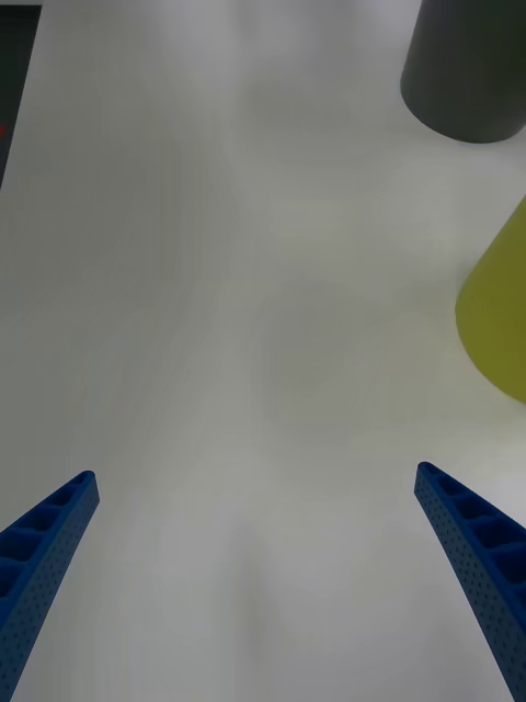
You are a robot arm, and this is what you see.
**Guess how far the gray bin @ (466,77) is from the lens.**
Around 426mm.

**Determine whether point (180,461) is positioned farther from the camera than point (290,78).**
no

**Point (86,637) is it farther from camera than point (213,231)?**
no

